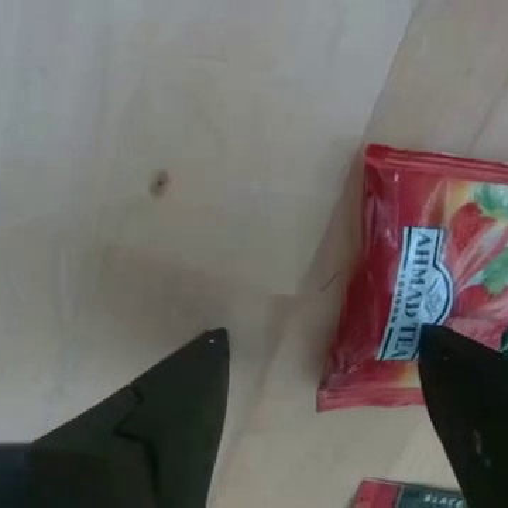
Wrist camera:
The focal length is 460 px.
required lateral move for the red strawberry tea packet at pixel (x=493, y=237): Right.
